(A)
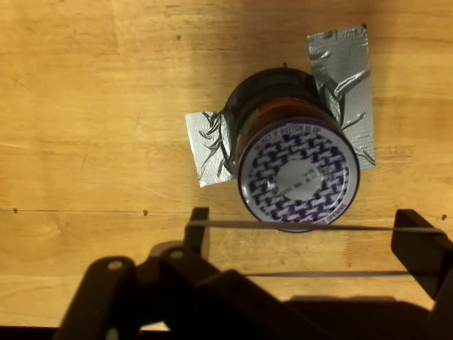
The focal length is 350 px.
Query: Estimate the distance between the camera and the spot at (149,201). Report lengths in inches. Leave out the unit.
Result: 13.6
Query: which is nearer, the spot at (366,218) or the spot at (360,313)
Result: spot at (360,313)
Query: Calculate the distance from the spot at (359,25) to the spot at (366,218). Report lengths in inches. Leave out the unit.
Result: 6.9
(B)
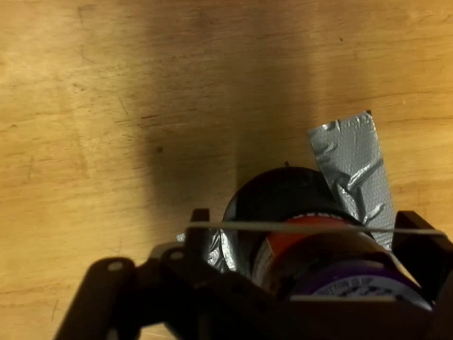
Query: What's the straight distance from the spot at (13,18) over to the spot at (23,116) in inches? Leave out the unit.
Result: 2.4
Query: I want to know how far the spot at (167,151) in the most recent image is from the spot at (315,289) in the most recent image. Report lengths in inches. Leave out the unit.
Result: 5.9
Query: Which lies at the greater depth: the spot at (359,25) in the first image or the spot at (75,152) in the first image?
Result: spot at (75,152) in the first image
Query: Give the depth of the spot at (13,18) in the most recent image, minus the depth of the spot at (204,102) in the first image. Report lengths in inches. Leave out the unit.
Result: -3.2
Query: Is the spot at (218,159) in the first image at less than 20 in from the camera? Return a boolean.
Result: True
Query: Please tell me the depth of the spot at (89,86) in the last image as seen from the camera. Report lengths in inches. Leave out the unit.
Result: 9.2
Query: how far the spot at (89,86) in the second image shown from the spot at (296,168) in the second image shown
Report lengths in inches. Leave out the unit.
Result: 6.0
